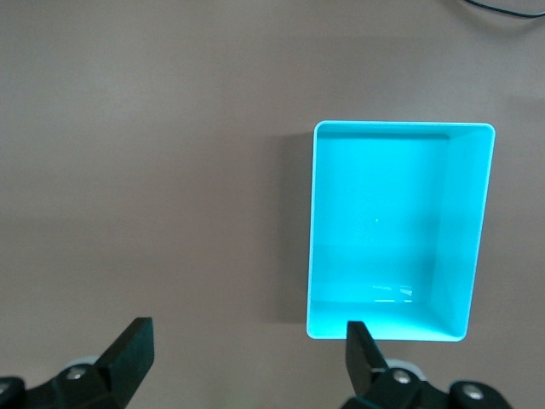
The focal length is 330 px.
Q1. How far is the spot at pixel (512,357) from where the picture was taken, in metres? Digits only.
A1. 0.605

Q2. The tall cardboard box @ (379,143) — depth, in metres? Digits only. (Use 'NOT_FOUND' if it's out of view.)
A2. NOT_FOUND

Q3. Not the pixel distance, the real one: how far is the spot at pixel (83,30) from the spot at pixel (266,199), in metres? Digits only.
A3. 0.391

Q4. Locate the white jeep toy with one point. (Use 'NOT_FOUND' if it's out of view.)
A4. NOT_FOUND

